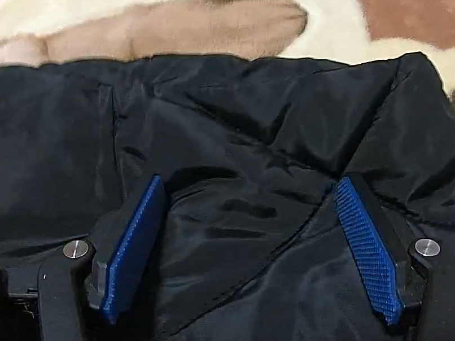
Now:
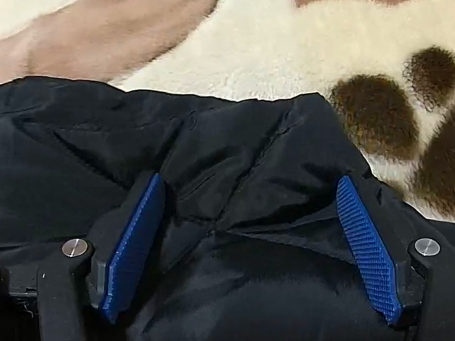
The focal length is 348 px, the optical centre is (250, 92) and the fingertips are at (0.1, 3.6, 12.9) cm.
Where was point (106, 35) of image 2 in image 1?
[208, 36]
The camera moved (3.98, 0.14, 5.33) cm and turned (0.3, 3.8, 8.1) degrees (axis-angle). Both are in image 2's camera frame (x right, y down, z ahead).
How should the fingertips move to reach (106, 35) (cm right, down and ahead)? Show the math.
In image 1: (208, 36)
Lens distortion: too large to triangulate
Depth: about 22.0 cm
Right of the camera: about -9.8 cm
Down from the camera: about -3.9 cm
From the fingertips = (right, down, depth) - fingertips = (-9.8, -3.9, 22.0) - (0.1, 3.6, 12.9) = (-9.9, -7.5, 9.1) cm
Would closing now pinch that exact spot? no
